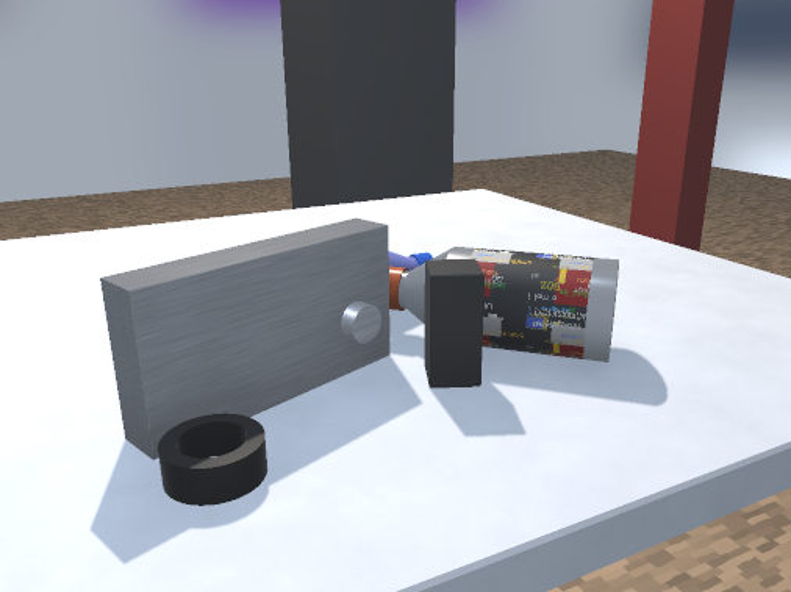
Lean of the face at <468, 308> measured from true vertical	0°
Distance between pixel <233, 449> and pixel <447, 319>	13.6 centimeters
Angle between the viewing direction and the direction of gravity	71°
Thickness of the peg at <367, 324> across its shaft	2.4 centimeters
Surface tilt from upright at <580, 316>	11°
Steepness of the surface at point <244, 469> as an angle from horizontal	90°
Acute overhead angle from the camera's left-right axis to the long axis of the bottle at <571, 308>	19°
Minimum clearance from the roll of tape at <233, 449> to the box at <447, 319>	11.1 centimeters
